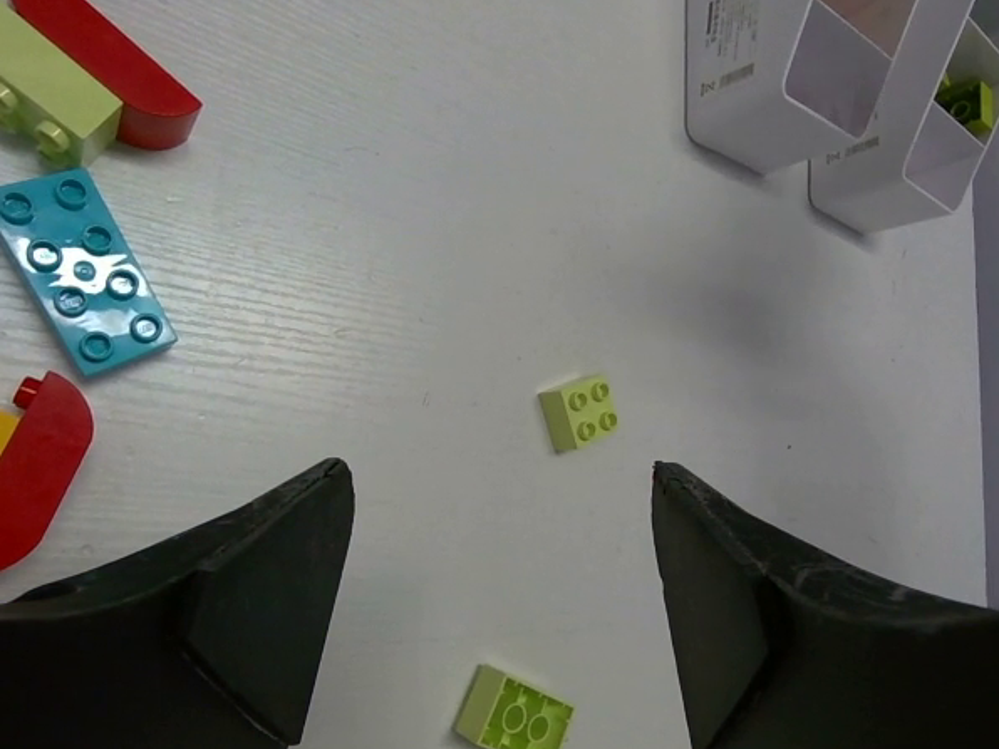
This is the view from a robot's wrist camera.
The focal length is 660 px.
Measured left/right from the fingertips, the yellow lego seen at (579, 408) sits 32 millimeters right.
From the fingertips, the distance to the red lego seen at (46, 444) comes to 146 millimeters.
